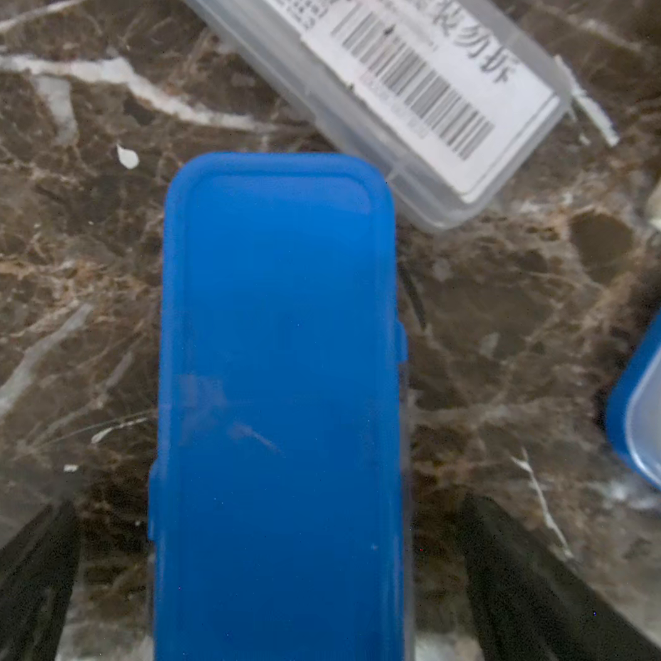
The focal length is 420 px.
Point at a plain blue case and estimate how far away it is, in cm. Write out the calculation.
Position in the image: (275, 486)
Opposite edges: (160, 407), (398, 407)
Size in pixels = 398 - 160 = 238 px
Actual size ≈ 4.6 cm
Distance = focal length × actual size / size in pixels = 420 × 4.6 / 238 = 8.1 cm
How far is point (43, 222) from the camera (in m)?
0.11
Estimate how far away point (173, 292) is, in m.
0.09
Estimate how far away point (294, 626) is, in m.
0.08
